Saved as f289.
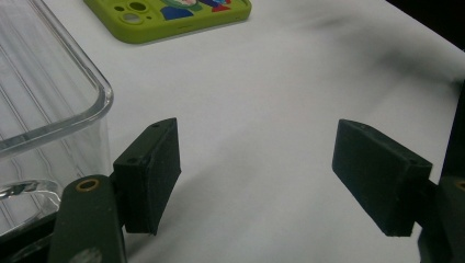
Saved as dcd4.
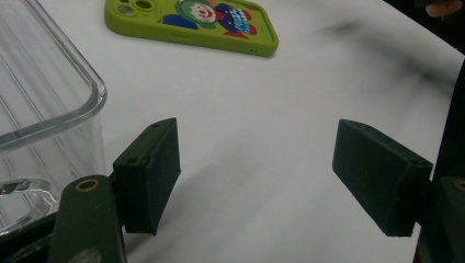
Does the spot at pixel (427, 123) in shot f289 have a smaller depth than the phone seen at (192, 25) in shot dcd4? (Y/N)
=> N
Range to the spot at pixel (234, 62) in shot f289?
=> 21.1 centimeters
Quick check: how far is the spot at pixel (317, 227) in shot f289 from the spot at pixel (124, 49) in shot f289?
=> 18.3 centimeters
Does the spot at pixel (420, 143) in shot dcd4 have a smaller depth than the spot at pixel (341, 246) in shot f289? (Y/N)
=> N
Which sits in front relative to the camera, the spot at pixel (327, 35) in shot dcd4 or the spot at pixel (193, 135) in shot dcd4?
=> the spot at pixel (193, 135) in shot dcd4
